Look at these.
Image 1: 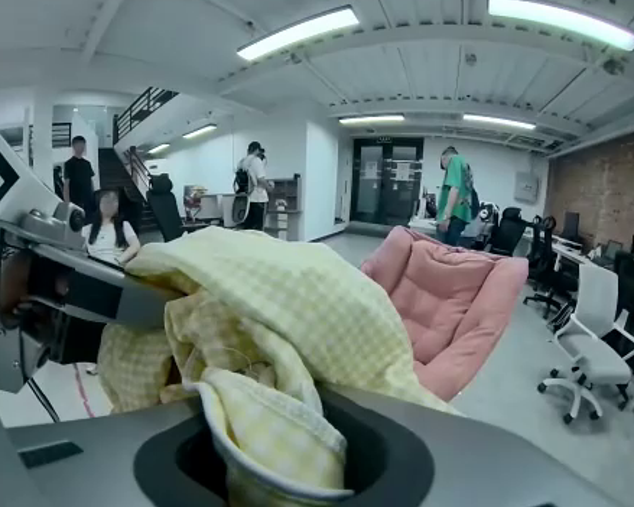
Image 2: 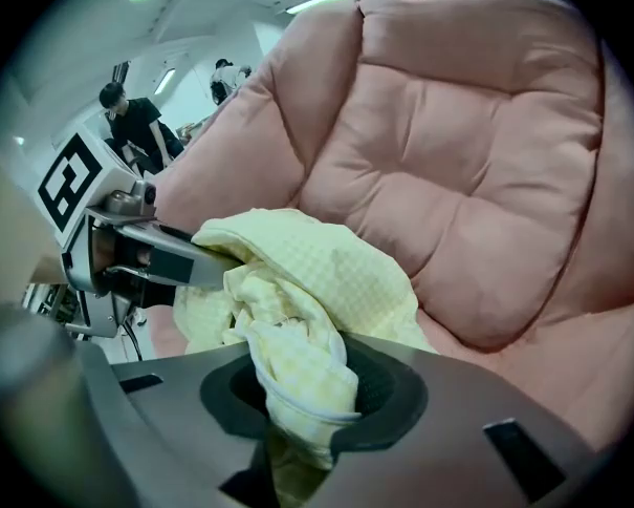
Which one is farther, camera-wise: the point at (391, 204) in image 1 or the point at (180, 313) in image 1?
When the point at (391, 204) in image 1 and the point at (180, 313) in image 1 are compared by camera distance, the farther is the point at (391, 204) in image 1.
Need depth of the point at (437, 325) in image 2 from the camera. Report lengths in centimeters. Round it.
The scene depth at the point at (437, 325) in image 2 is 14 cm.
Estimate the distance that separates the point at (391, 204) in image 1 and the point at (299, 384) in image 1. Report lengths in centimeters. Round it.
Measured in 3D, the distance from the point at (391, 204) in image 1 to the point at (299, 384) in image 1 is 595 cm.
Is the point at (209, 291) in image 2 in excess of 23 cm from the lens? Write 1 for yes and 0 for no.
0
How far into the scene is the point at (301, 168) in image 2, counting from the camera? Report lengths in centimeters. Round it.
The camera's distance to the point at (301, 168) in image 2 comes out to 25 cm.
